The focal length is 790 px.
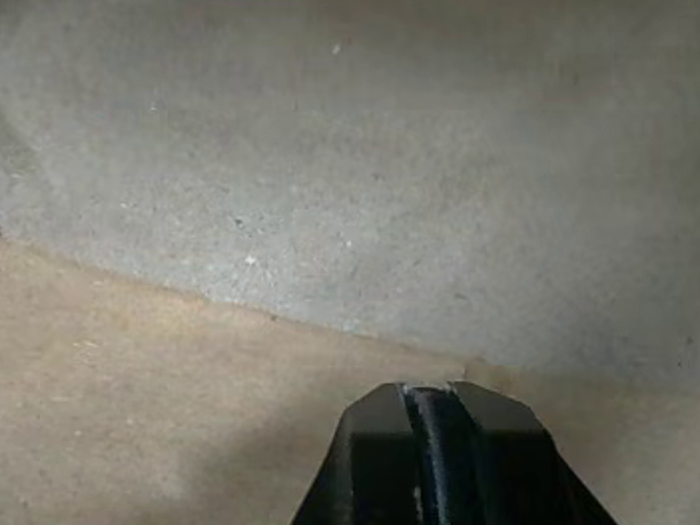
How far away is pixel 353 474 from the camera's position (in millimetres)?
69

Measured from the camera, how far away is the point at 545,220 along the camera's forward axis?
13.7 cm

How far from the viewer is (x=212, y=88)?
155 millimetres

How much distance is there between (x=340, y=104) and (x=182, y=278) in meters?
0.05

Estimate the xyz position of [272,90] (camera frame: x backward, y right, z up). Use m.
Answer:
(-0.155, -0.015, 0.033)

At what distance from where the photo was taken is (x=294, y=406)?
0.12 m

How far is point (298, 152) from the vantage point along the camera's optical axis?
0.482 feet

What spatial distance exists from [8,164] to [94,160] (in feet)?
0.05

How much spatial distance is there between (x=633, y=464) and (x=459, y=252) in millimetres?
44

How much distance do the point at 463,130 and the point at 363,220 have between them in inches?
1.08

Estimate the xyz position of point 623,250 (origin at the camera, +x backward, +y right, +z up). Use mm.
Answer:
(-134, 46, 2)

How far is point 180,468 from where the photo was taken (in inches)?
4.30

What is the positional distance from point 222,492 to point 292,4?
10.3 centimetres

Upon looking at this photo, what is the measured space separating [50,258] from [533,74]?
96 mm

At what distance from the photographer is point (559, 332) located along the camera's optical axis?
12.6 cm

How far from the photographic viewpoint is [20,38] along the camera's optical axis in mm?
159

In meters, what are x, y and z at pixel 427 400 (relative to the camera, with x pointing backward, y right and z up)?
(-0.080, 0.008, -0.014)

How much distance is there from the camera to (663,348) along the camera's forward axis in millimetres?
124
